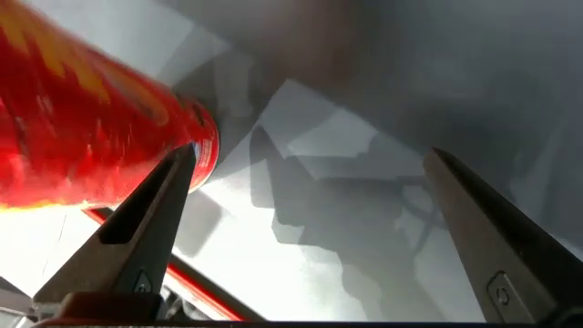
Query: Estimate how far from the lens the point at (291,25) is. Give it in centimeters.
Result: approximately 22.0 cm
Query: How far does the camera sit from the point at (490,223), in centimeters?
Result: approximately 8.3 cm
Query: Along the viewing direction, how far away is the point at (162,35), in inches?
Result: approximately 9.0 in
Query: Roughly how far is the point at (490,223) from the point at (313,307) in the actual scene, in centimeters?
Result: approximately 14.3 cm
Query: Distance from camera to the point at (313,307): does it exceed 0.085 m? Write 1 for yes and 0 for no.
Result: 1
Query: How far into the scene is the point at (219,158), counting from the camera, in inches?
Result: approximately 8.4 in
